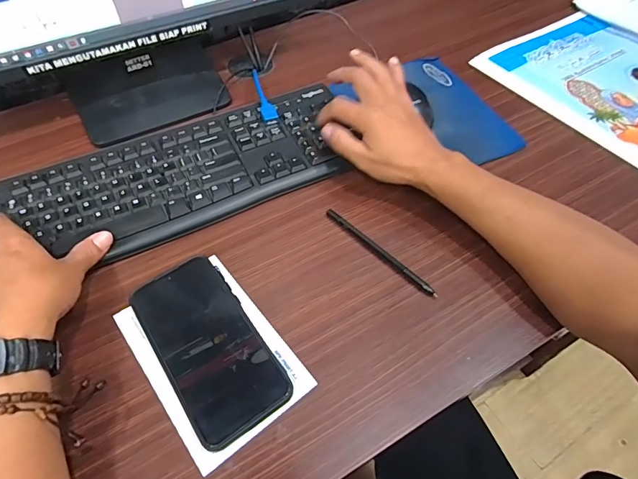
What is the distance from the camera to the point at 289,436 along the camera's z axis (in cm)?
31.6

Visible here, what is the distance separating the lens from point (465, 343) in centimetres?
36.3

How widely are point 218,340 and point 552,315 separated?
29.3cm

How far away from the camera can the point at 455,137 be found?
541mm

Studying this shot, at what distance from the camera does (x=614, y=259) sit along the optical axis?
33.5 centimetres

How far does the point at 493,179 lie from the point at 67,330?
0.419 metres

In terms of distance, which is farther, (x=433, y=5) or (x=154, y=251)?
(x=433, y=5)

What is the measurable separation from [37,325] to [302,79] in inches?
17.88

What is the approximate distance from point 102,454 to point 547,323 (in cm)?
38.4

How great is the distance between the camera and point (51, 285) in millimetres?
313

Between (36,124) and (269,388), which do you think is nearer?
(269,388)

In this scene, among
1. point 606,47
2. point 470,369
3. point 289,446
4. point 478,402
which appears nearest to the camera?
point 289,446

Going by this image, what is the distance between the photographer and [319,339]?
0.363 meters

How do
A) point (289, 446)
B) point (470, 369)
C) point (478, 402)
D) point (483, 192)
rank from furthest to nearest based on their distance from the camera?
point (478, 402) → point (483, 192) → point (470, 369) → point (289, 446)

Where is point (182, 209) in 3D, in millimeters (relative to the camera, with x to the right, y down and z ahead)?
(-143, -31, 427)

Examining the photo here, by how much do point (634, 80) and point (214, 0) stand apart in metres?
0.579

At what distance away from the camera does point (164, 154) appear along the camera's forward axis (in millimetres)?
470

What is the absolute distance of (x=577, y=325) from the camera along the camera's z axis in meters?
0.357

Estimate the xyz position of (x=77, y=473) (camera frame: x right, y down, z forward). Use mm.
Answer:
(-179, 173, 299)

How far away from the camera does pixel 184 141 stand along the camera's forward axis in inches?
19.07

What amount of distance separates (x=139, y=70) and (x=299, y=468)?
53.0 centimetres

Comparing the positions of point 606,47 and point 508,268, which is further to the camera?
point 606,47

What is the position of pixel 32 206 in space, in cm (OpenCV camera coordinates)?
(-30.1, -3.5, 42.4)
